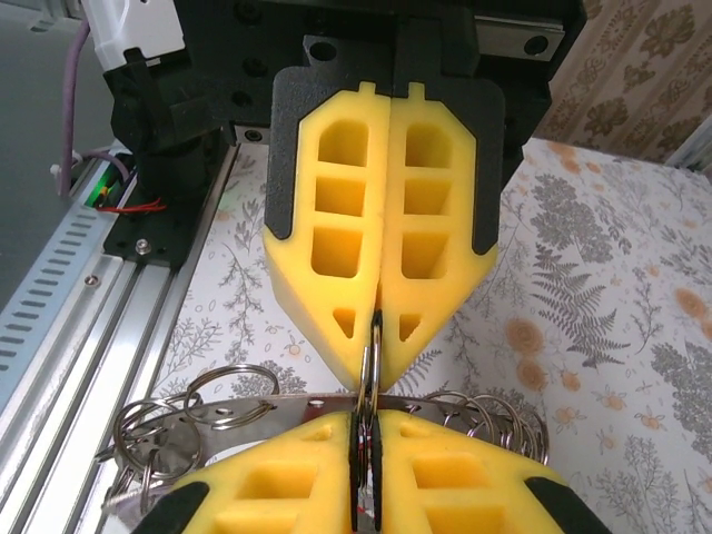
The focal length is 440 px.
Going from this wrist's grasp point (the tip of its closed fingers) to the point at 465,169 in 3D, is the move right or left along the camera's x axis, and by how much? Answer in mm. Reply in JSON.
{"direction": "right", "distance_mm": 23}

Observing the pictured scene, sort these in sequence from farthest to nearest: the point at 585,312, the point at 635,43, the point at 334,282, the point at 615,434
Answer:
the point at 635,43 > the point at 585,312 > the point at 615,434 > the point at 334,282

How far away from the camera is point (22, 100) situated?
19.19 inches

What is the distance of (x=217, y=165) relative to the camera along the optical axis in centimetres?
47.8

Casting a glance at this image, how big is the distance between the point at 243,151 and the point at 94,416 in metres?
0.319

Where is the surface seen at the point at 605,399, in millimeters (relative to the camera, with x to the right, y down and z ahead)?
(229, 124, 400)

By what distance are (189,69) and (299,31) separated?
282 millimetres

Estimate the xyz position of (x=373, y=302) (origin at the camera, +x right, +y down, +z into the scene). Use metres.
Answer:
(0.003, 0.007, 0.092)

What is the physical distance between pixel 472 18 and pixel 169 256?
35.1cm

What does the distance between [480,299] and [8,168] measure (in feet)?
1.606

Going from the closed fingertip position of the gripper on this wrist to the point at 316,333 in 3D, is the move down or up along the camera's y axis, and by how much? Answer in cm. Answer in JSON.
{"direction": "up", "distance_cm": 2.1}

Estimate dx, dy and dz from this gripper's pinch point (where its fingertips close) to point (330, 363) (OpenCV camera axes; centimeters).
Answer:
(-0.8, -1.3, 0.8)

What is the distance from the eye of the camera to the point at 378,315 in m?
0.091

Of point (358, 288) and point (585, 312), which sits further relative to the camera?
point (585, 312)

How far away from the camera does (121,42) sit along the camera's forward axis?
0.307 m

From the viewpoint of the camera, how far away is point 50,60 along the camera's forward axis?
54.0 centimetres

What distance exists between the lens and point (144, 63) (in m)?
0.316

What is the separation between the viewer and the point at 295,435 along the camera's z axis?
0.257ft

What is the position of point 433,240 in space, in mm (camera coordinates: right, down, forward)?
(17, -6, 97)

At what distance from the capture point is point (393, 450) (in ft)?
0.237

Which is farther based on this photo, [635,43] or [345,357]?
[635,43]

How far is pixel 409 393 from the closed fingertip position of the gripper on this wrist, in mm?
286

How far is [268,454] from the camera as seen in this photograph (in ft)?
0.236

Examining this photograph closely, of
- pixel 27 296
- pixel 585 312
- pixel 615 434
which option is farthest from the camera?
pixel 585 312

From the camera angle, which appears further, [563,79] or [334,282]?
[563,79]

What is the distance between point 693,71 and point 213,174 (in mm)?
713

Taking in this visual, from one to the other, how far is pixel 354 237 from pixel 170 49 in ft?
1.043
